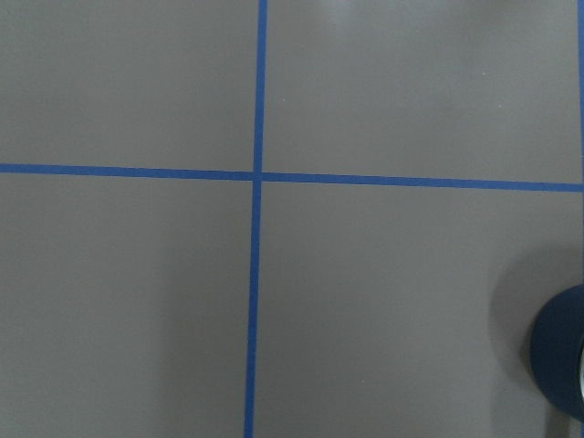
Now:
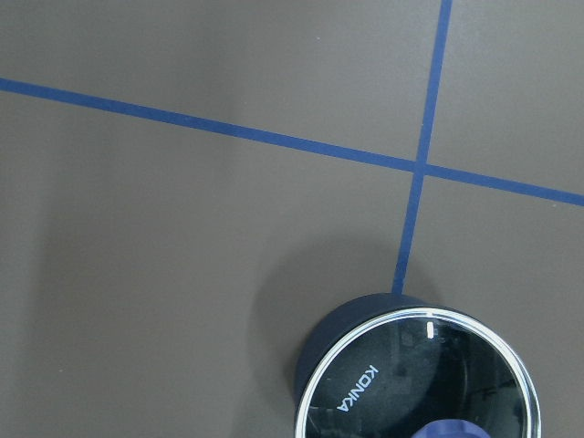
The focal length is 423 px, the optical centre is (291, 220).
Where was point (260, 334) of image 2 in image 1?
[498, 329]
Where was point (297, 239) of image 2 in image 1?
[512, 255]
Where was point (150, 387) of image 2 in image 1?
[428, 383]
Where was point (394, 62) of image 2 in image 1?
[555, 114]
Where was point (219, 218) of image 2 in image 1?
[454, 249]
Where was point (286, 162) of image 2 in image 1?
[494, 200]
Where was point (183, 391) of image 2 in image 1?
[452, 381]
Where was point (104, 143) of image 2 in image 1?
[365, 208]
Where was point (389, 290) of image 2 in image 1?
[581, 281]
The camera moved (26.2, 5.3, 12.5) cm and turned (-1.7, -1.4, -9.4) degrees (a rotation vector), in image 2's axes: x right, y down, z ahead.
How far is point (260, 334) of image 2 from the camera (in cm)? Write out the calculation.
Match in image 1: (498, 329)
Lens distortion: small
Without the rotation = (498, 329) rotated by (1.7, 1.4, 9.4) degrees = (489, 350)
Parallax in x = 489 - 260 = 229 px
Pixels from centre = 489 - 291 = 198 px
Depth = (focal length * move right - pixels from centre * move ahead) / parallax = (423 * 26.2 - 198 * 12.5) / 229 = (11082.6 - 2475) / 229 = 8607.6 / 229 = 37.6 cm
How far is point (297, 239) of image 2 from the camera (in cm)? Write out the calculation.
Match in image 1: (512, 255)
Lens distortion: small
Without the rotation = (512, 255) rotated by (1.7, 1.4, 9.4) degrees = (517, 280)
Parallax in x = 517 - 297 = 220 px
Pixels from centre = 517 - 291 = 226 px
Depth = (focal length * move right - pixels from centre * move ahead) / parallax = (423 * 26.2 - 226 * 12.5) / 220 = (11082.6 - 2825) / 220 = 8257.6 / 220 = 37.5 cm
